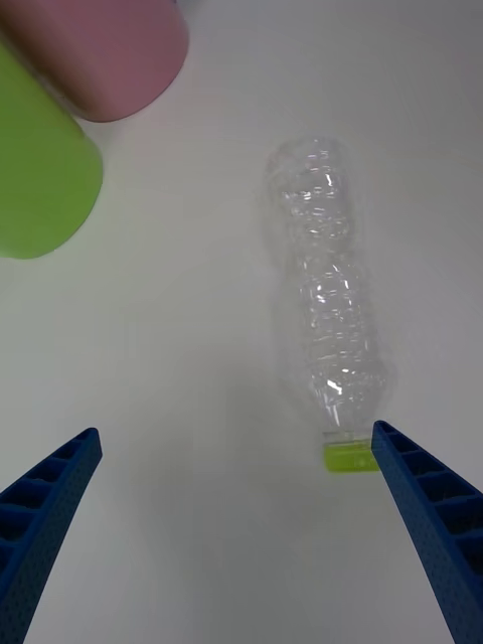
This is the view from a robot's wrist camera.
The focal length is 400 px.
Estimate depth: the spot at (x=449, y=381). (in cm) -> approx. 23.5cm
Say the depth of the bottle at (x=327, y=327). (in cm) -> approx. 26.5cm
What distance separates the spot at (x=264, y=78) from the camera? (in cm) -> approx. 35.6cm
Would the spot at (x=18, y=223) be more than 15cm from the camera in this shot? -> yes
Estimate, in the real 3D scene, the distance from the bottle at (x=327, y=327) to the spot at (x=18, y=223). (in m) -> approx. 0.277m
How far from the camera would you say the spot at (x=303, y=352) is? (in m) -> approx. 0.271m
